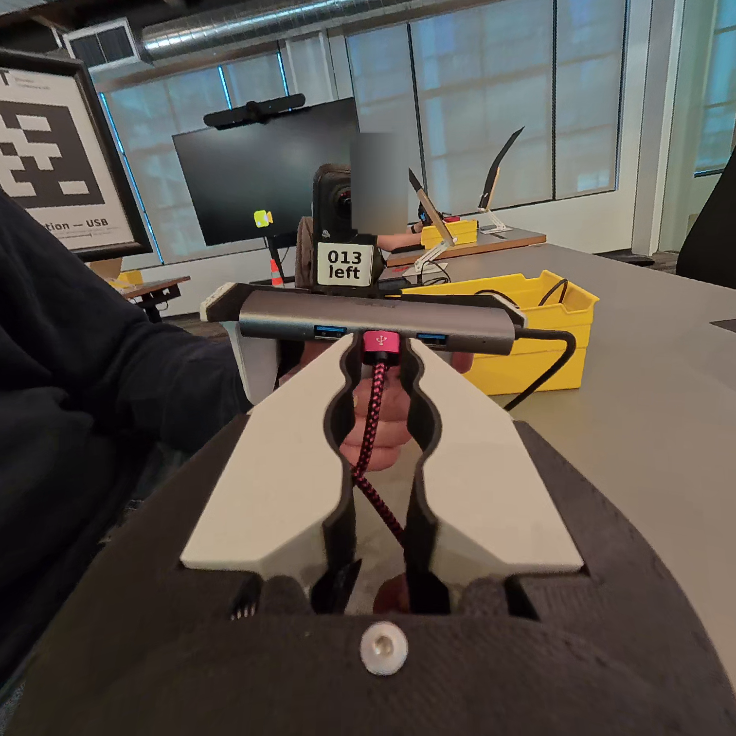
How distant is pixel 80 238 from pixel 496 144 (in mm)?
5048

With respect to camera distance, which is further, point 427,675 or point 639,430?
point 639,430

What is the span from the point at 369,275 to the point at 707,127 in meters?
5.677

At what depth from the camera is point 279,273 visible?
3.836 meters

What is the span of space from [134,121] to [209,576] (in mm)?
6292

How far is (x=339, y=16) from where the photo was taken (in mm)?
3887

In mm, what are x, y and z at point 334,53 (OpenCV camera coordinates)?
(-361, -3473, 4501)

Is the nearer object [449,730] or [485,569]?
[449,730]

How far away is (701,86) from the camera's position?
3904mm

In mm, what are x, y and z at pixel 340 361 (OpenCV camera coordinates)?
(-8, -2, 116)

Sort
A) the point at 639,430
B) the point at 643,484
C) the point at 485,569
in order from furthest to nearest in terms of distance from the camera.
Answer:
the point at 639,430 > the point at 643,484 > the point at 485,569

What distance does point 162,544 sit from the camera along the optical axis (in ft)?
0.216

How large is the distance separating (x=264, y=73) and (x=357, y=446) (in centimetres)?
562.5

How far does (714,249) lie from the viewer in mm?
1062

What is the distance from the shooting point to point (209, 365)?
1.180ft

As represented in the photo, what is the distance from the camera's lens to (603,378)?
446 millimetres

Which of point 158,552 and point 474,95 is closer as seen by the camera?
point 158,552

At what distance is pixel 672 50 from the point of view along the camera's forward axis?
3840 mm

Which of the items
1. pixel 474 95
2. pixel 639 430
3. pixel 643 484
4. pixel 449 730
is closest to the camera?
pixel 449 730

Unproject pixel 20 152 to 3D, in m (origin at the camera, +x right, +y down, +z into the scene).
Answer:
(-0.543, -0.335, 0.648)

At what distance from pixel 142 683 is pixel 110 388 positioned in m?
0.395

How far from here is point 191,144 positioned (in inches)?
146.56
